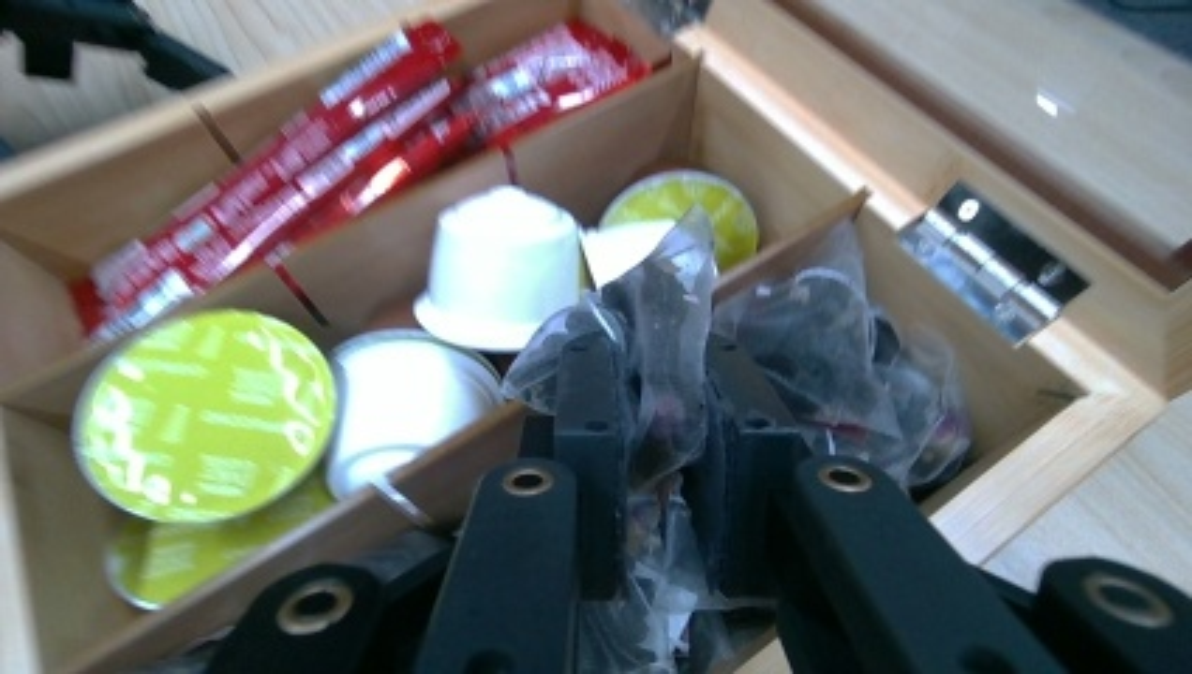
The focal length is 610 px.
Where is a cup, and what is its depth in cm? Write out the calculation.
Pixel: (501, 282)
Edges: (483, 349), (527, 192)
Size in the image = sqrt((527 - 483)^2 + (349 - 192)^2) = 163 px
Actual size: about 4.4 cm
Distance from the camera = focal length * actual size / size in the image = 610 * 4.4 / 163 = 16.5 cm
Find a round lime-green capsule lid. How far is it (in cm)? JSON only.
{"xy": [203, 414], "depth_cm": 14.0}
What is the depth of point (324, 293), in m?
0.17
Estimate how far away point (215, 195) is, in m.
0.19
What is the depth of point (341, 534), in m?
0.13
